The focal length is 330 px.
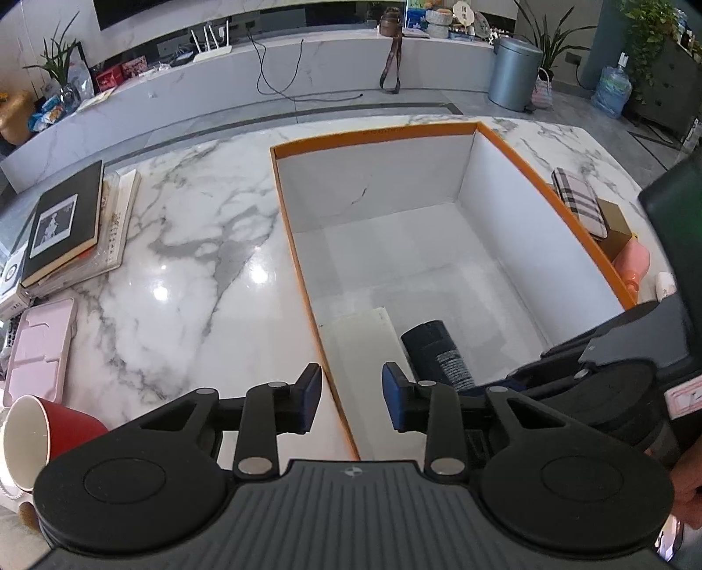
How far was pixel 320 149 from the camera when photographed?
278 millimetres

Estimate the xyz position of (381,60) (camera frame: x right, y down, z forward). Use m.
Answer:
(0.144, -1.175, 1.350)

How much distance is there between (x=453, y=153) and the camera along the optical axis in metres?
0.312

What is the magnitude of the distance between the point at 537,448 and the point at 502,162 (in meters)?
0.286

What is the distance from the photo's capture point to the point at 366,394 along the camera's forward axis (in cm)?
22.8

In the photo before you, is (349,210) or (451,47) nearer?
(349,210)

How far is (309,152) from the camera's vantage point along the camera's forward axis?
0.908 feet

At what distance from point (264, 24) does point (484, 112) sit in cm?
125.7

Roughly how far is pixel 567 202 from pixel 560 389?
0.283 metres

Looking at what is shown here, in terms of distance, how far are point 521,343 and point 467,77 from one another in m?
1.798

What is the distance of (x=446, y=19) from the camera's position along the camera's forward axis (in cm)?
124.3

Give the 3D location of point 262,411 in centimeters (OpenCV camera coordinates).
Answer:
(-2.5, 3.2, 8.3)

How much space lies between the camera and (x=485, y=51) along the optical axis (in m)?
1.332

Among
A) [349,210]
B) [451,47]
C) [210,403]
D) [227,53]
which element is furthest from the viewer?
[451,47]

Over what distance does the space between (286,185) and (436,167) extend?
15.7 cm

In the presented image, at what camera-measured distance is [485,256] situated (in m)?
0.335

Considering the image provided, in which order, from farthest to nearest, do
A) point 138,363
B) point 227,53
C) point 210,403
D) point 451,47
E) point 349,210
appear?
point 451,47 > point 227,53 > point 349,210 > point 138,363 > point 210,403

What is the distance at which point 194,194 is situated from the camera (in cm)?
40.4

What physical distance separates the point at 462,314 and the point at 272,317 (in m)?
0.178

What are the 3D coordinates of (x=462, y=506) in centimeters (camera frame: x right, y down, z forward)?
(2.0, 3.8, 4.7)

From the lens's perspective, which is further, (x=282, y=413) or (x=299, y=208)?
(x=299, y=208)

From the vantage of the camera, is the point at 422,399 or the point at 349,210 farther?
the point at 349,210

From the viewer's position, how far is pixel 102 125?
3.987 ft
